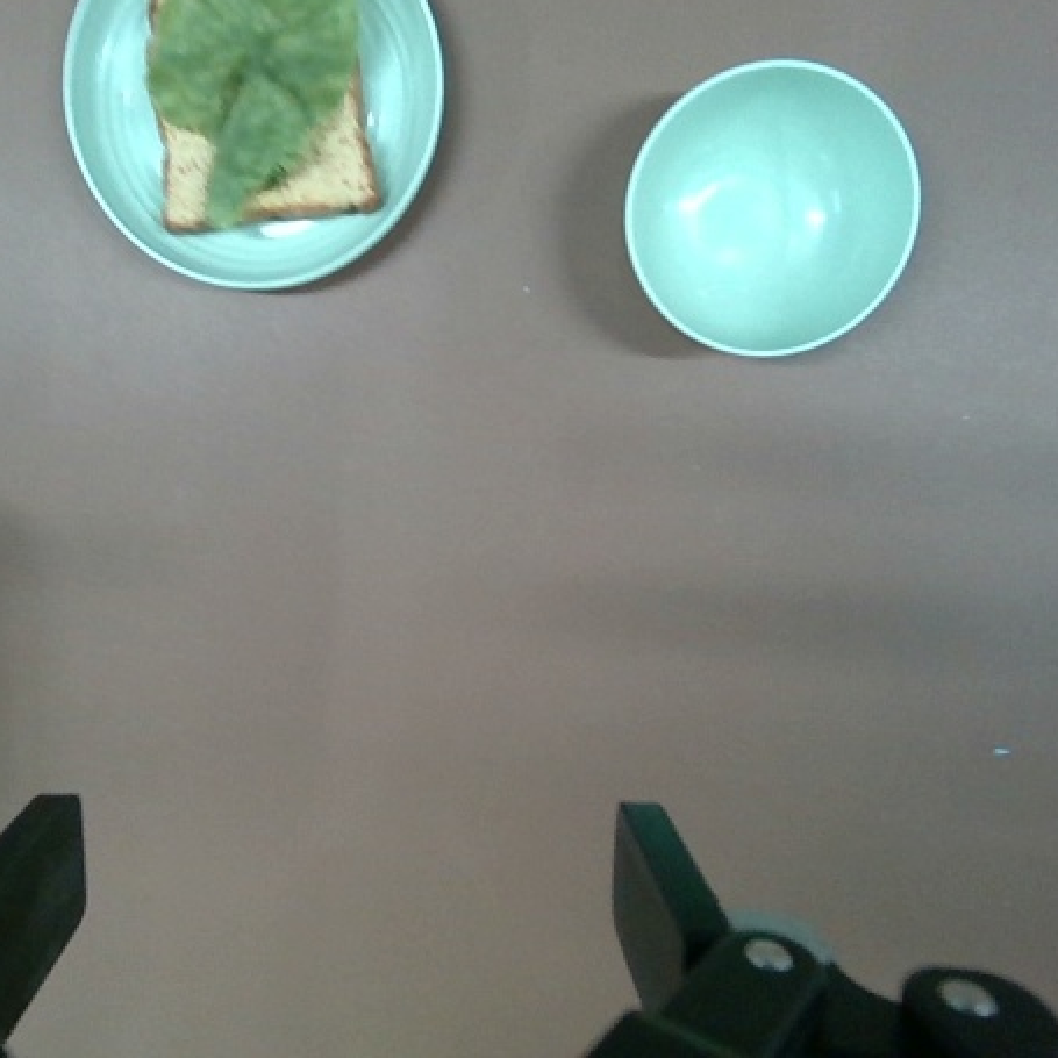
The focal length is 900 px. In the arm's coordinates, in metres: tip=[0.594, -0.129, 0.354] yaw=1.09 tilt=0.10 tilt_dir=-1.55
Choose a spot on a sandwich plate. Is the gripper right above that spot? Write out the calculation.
Sandwich plate: at (108, 110)
Where the gripper would land: (442, 534)
Offset right in the image ≈ -0.175 m
Offset up in the image ≈ 0.236 m
Image right, in the arm's axes = (cos(yaw), sin(yaw)) = (cos(1.09), sin(1.09)) = (0.462, 0.887)
Image up, in the arm's axes = (-sin(yaw), cos(yaw)) = (-0.887, 0.462)
Move = offset right × image right + offset up × image up = -0.175 × (0.462, 0.887) + 0.236 × (-0.887, 0.462) = (-0.290, -0.046) m
Target = tip + move = (0.594, -0.129) + (-0.290, -0.046) = (0.304, -0.175) m
Distance to move = √((-0.290)² + (-0.046)²) = 0.294 m
Lined up (within 0.02 m)? 0.294 ≥ 0.02, so no
